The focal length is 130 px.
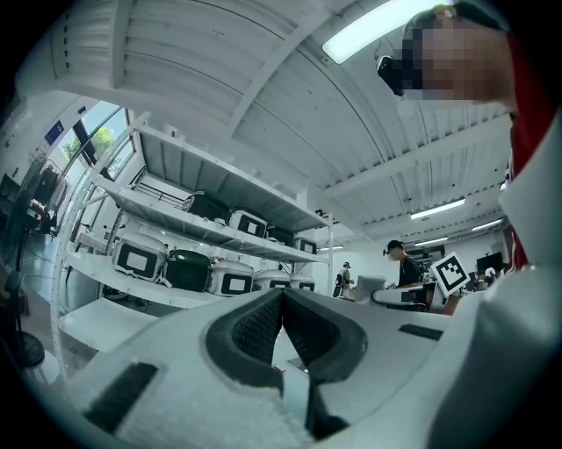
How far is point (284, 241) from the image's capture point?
3.836 feet

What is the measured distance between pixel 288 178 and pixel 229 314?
7.078ft

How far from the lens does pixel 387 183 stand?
202.6cm

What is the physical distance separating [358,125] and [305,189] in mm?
1261

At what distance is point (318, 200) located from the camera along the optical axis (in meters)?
2.478

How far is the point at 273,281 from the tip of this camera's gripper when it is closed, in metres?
1.019

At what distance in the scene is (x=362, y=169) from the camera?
194.4 centimetres

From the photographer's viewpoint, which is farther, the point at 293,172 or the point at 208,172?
the point at 293,172

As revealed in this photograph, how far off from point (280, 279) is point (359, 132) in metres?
1.986

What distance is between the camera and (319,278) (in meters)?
4.586

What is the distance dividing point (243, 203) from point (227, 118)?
122.9cm

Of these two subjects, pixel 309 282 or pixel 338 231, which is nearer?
pixel 309 282

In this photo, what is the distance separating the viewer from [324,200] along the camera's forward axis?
2.610 metres

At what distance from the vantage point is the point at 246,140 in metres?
1.678

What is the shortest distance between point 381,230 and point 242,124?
427.4 cm

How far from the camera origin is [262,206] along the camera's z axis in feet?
4.341

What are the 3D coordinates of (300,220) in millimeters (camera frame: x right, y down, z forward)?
(234, -19, 1506)

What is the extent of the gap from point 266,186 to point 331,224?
0.901m

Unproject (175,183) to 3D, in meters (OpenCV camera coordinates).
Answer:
(-1.036, -0.381, 1.073)

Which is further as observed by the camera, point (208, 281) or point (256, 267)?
point (256, 267)

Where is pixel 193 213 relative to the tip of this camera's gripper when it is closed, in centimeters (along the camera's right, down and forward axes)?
(-53.0, -10.6, 60.0)

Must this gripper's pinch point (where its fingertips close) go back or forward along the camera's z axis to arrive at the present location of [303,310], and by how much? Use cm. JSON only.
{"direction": "back", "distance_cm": 2.9}

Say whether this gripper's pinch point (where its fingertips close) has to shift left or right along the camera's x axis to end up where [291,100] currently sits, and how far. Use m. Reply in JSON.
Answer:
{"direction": "right", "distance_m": 0.112}

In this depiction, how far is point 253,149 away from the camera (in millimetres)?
1748

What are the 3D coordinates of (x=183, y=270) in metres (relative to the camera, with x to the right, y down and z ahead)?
(-0.603, 0.303, 0.691)

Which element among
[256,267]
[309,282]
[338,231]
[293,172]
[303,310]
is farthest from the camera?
[338,231]

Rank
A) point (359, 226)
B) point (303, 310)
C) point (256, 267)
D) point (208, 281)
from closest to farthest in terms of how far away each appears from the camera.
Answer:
1. point (303, 310)
2. point (208, 281)
3. point (359, 226)
4. point (256, 267)
